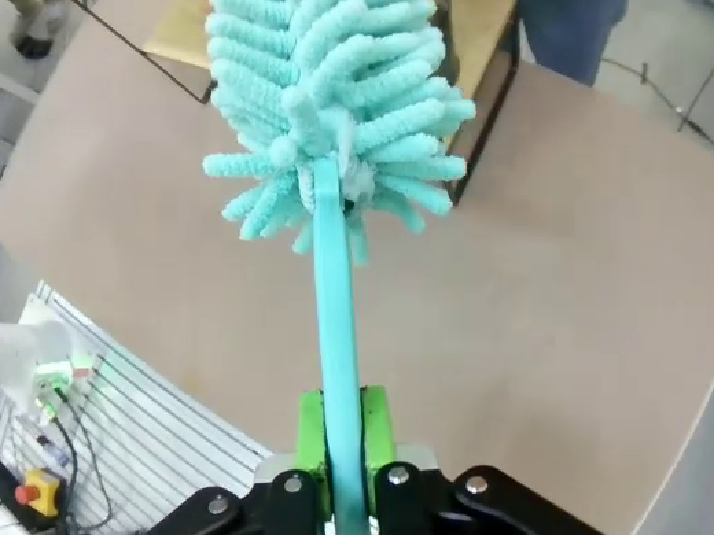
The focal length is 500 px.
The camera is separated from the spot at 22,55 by 193.9 centimetres.
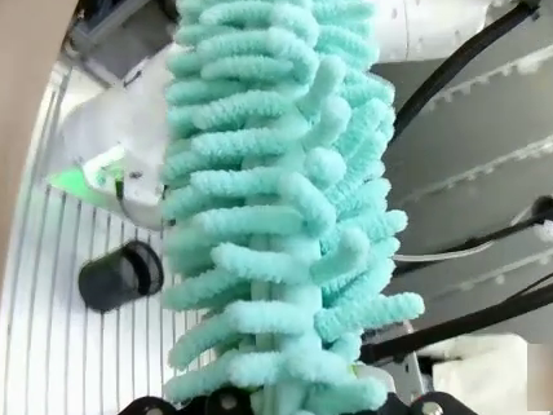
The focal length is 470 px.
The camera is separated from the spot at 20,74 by 54.7 centimetres.
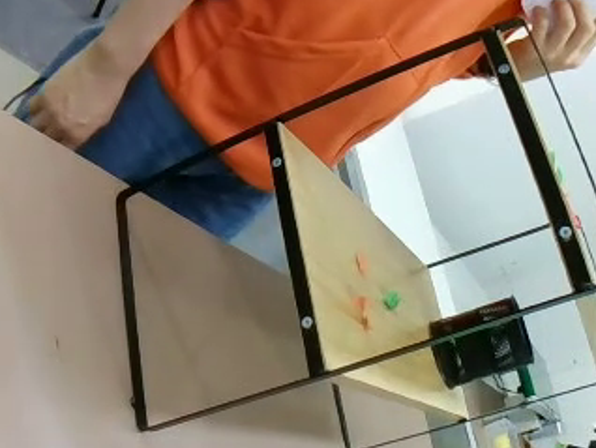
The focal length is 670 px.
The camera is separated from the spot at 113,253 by 57.9 centimetres.
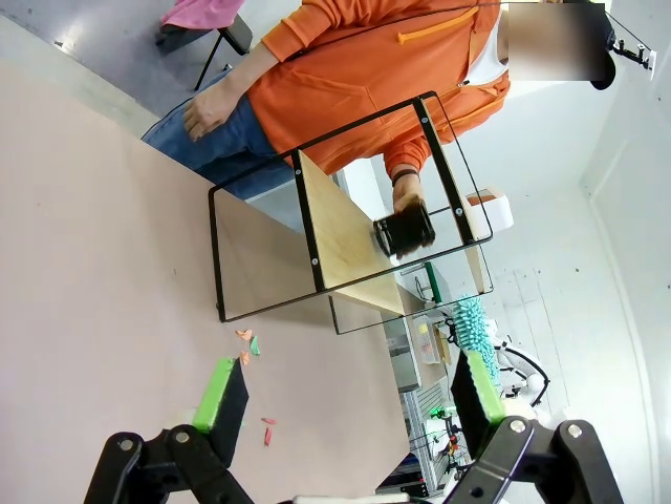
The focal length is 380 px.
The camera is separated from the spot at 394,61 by 60.6 centimetres.
